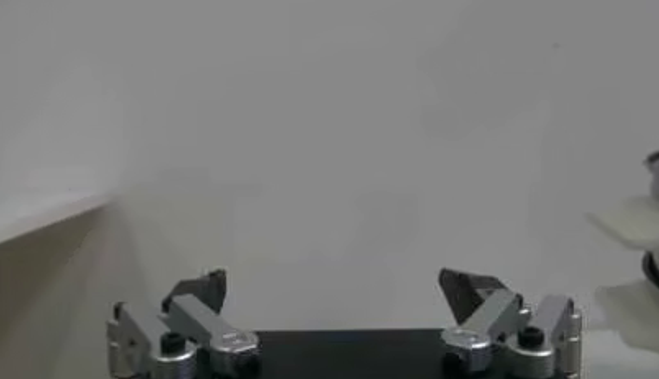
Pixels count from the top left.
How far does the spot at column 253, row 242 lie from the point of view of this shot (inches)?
Roughly 25.8 inches.

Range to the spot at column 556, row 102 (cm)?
The spot at column 556, row 102 sits about 60.2 centimeters away.

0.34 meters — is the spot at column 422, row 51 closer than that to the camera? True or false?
false

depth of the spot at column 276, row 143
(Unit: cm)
That's 63.5 centimeters.

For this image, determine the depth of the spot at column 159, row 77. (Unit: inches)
It's 25.1 inches away.

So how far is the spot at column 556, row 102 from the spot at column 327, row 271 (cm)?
About 32.2 centimeters apart.

